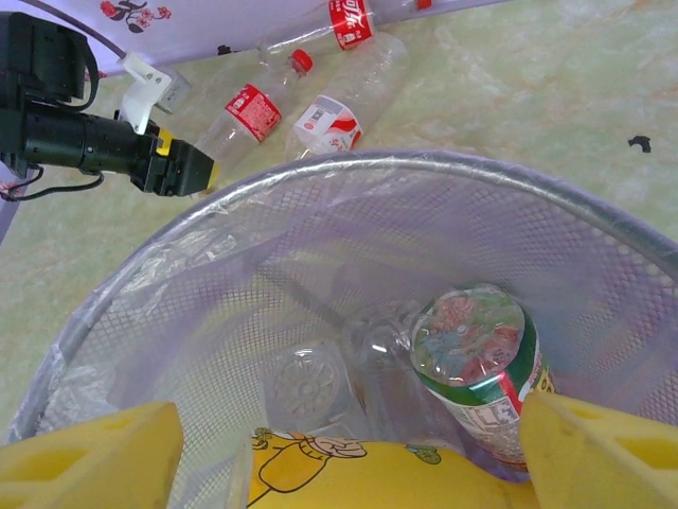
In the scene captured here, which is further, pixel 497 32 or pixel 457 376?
pixel 497 32

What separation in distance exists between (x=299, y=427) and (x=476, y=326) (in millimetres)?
127

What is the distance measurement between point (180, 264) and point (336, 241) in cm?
7.1

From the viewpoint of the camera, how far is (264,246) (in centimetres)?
19.4

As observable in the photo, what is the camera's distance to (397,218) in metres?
0.176

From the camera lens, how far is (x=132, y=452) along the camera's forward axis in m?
0.074

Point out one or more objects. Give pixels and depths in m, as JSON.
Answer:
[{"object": "green-labelled bottle", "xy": [477, 362], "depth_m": 0.189}, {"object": "yellow bottle", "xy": [339, 467], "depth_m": 0.189}, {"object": "bin", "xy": [371, 171], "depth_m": 0.154}]

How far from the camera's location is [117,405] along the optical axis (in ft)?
0.619

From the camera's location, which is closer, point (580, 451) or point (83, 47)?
point (580, 451)

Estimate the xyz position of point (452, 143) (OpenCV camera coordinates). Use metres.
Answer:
(0.125, -0.126, 0.466)

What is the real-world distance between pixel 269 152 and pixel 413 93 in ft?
0.663

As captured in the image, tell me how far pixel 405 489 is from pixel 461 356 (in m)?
0.066

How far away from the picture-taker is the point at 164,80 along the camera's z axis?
43.0 cm

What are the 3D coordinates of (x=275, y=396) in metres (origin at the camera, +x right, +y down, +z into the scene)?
(-0.041, 0.088, 0.258)

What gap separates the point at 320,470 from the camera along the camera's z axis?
0.185m

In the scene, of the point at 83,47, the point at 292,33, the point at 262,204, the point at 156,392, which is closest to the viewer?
the point at 262,204

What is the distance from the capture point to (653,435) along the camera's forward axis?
7.0 centimetres

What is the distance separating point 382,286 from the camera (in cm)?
23.7
